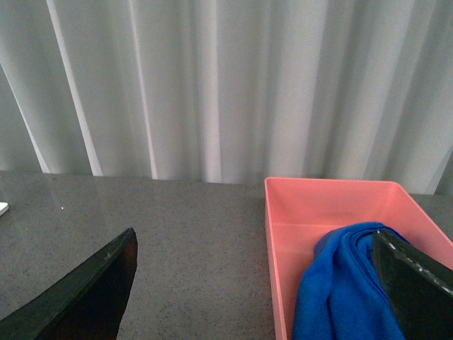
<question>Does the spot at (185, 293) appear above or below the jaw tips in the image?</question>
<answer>below</answer>
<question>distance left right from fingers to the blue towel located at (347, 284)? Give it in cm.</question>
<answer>right: 15.4 cm</answer>
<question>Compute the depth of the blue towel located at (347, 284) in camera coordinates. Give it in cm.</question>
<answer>roughly 37.9 cm</answer>
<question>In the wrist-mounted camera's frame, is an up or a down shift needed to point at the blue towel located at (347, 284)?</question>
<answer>down</answer>
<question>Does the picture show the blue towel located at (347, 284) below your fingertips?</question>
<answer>yes</answer>
